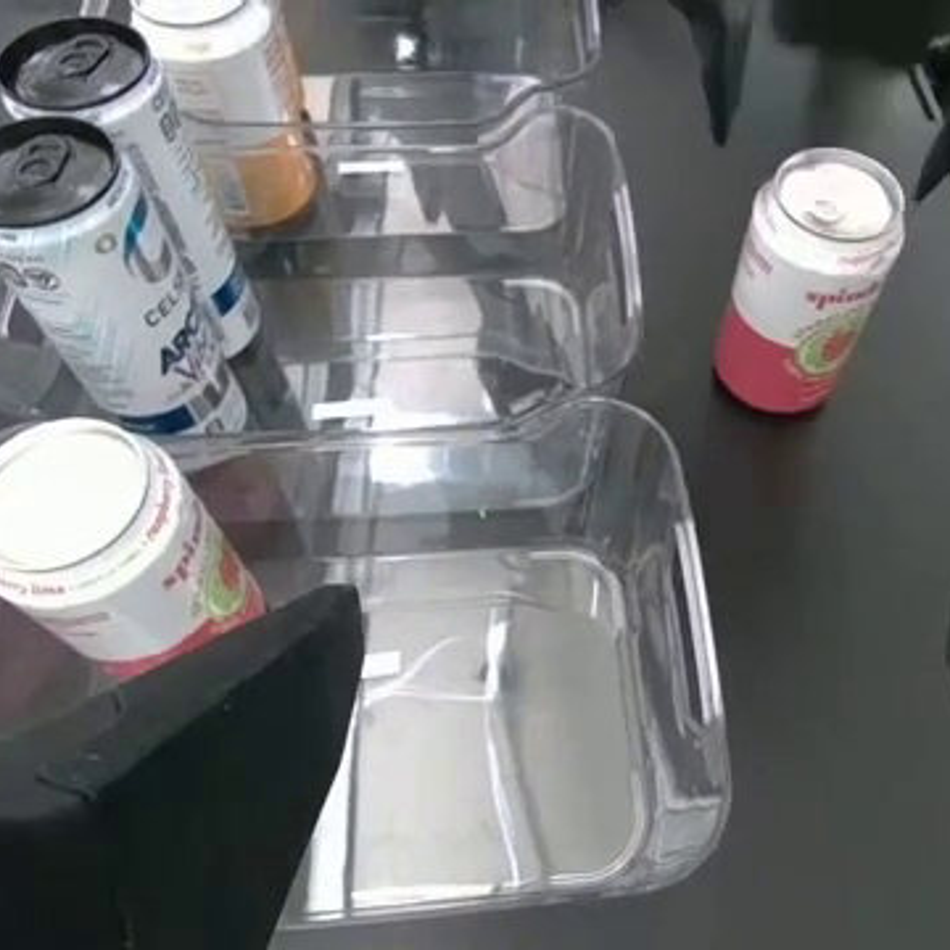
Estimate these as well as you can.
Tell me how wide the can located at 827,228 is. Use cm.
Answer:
6.2 cm
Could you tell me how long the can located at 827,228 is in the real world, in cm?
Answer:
12.5 cm
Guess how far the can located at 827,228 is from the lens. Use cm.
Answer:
34.5 cm
